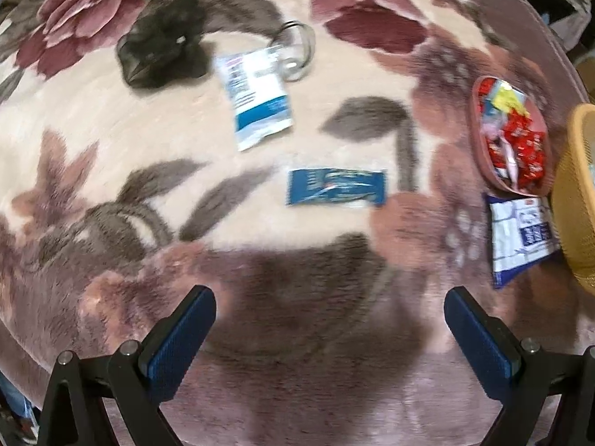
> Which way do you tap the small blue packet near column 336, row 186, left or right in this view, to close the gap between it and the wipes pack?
right
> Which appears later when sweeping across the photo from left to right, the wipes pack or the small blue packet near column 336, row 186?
the wipes pack
